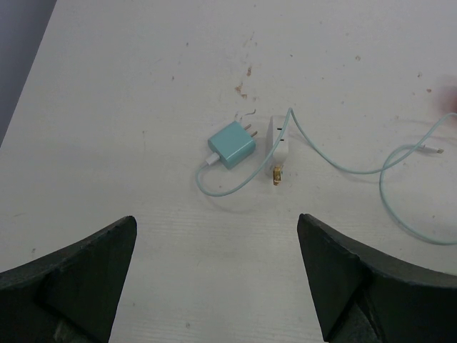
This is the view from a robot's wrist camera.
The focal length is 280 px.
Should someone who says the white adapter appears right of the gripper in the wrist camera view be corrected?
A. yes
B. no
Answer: B
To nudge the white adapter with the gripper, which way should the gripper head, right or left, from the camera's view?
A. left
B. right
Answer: B
